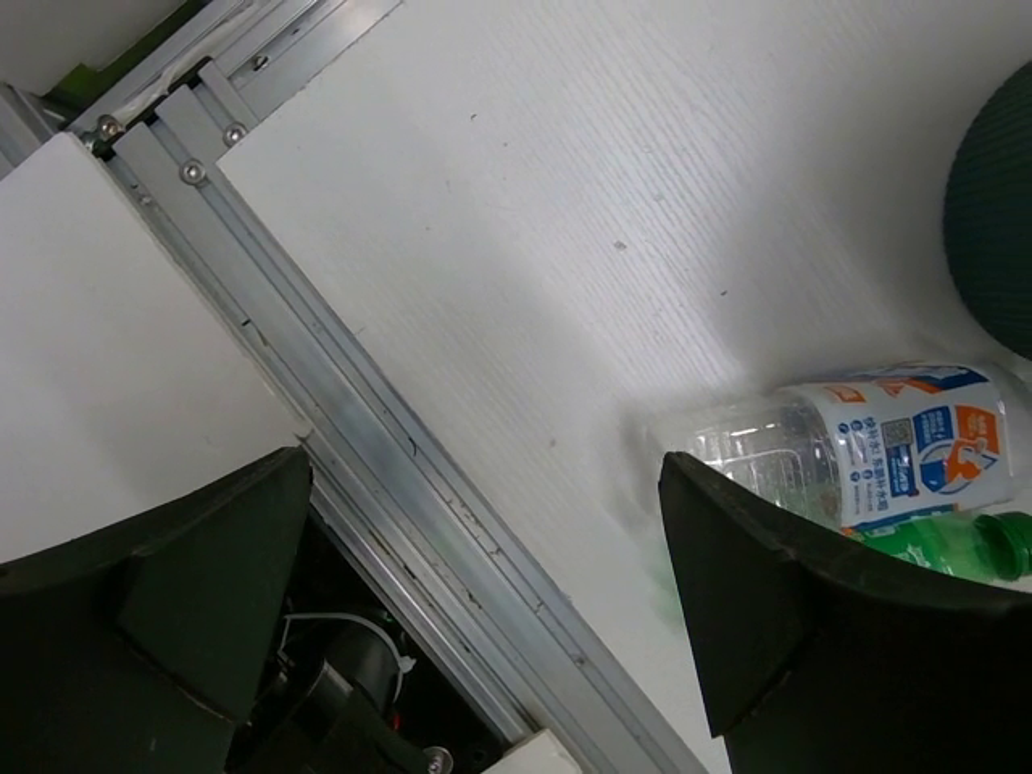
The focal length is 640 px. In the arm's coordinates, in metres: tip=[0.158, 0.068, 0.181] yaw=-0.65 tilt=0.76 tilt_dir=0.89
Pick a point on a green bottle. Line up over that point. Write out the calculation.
Green bottle: pixel (987, 549)
Where the gripper would land: (485, 383)
Gap right in the image: about 0.238 m
Gap up in the image: about -0.074 m
Image right, in the arm's axes = (cos(yaw), sin(yaw)) = (cos(-0.65), sin(-0.65)) = (0.796, -0.605)
Image up, in the arm's axes = (-sin(yaw), cos(yaw)) = (0.605, 0.796)
Move = gap right * image right + gap up * image up = 0.238 * (0.796, -0.605) + (-0.074) * (0.605, 0.796) = (0.145, -0.203) m
Target = tip + move = (0.158, 0.068) + (0.145, -0.203) = (0.303, -0.135) m
Length of the move = sqrt(0.145^2 + (-0.203)^2) = 0.249 m
Lined up already (within 0.02 m)? 0.249 >= 0.02, so no
